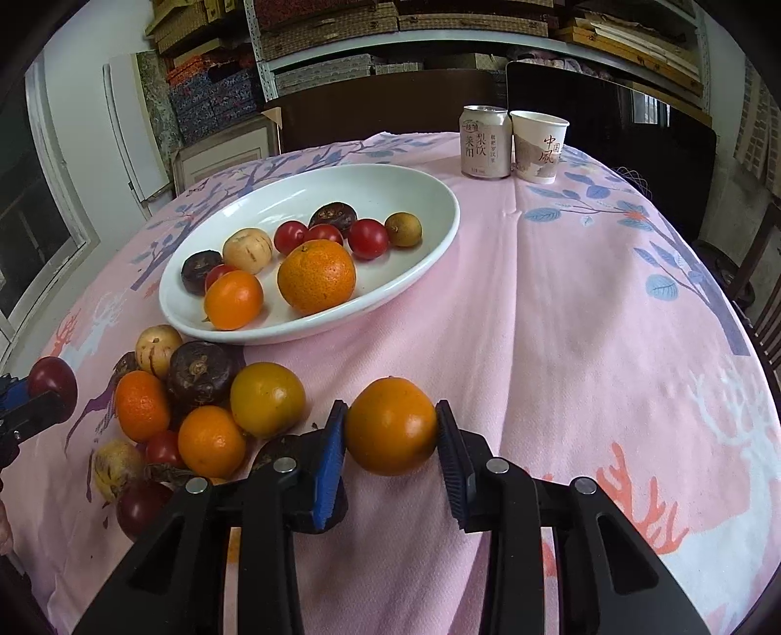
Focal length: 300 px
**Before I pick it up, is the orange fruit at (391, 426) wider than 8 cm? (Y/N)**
N.

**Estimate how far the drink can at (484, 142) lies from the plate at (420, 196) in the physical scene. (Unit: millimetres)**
128 mm.

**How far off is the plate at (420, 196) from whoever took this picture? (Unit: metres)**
0.251 m.

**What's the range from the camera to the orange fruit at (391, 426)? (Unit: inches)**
3.9 in.

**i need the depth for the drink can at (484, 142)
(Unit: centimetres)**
28.2 cm.

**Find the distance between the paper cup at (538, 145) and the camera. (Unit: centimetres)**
26.2 cm.

